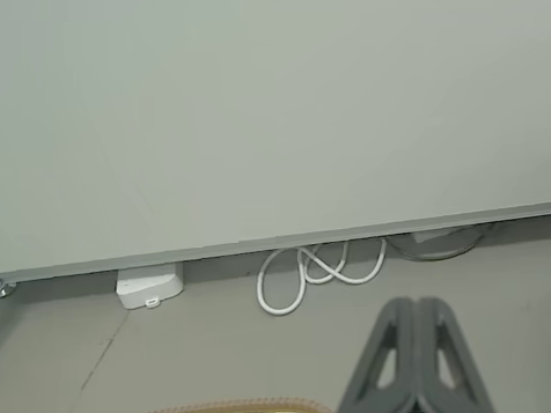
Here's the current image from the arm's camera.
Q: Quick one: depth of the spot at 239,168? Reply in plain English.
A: The photo places the spot at 239,168 at a depth of 787 millimetres.
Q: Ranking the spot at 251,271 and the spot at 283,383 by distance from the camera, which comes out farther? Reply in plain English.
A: In terms of distance to the camera, between the spot at 251,271 and the spot at 283,383 the larger belongs to the spot at 251,271.
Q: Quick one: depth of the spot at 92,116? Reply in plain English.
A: Measured from the camera, the spot at 92,116 is 784 millimetres away.
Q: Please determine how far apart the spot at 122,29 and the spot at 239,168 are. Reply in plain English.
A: Straight-line distance, the spot at 122,29 to the spot at 239,168: 201 millimetres.
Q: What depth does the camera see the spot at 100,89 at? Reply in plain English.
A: From where the picture was taken, the spot at 100,89 is about 762 millimetres away.
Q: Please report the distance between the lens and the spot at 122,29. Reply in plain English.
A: The distance from the camera to the spot at 122,29 comes out to 714 millimetres.
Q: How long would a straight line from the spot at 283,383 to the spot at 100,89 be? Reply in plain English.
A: The straight-line distance between the spot at 283,383 and the spot at 100,89 is 416 millimetres.
